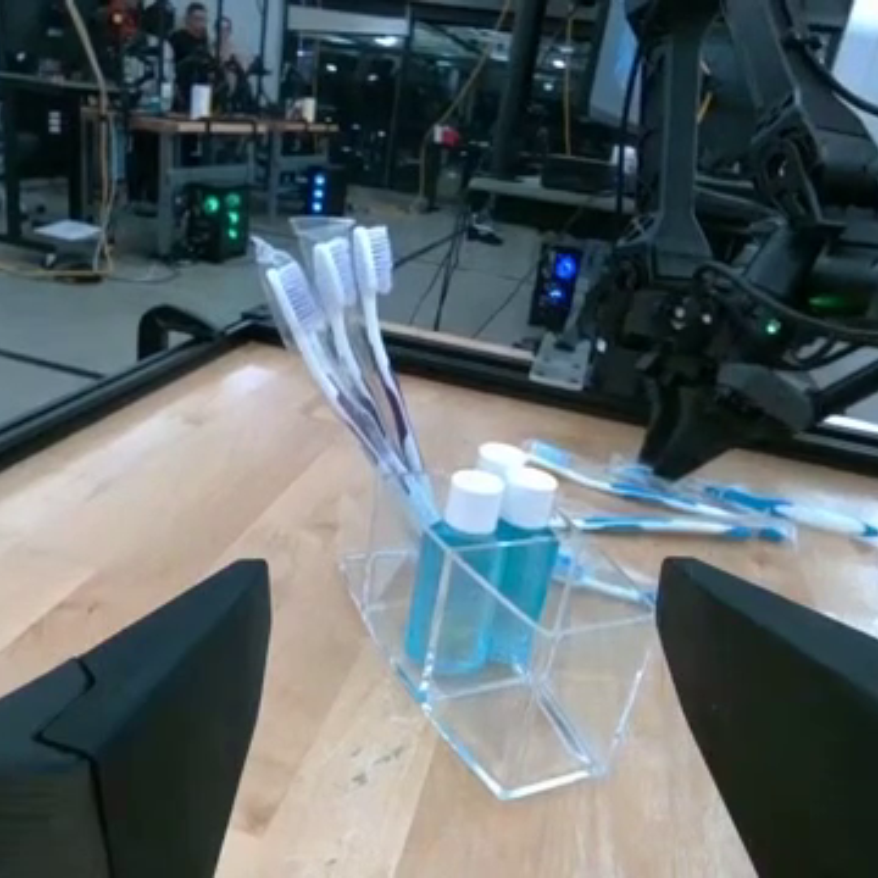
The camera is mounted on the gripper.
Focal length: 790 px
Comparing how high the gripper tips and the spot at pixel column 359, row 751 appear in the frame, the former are higher.
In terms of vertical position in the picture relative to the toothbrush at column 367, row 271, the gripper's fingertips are further down.
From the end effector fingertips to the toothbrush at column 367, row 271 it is 273 millimeters.
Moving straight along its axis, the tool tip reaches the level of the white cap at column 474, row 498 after 214 millimeters.
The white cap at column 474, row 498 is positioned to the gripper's right.
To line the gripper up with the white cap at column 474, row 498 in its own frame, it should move 26 millimeters right and 81 millimeters down.
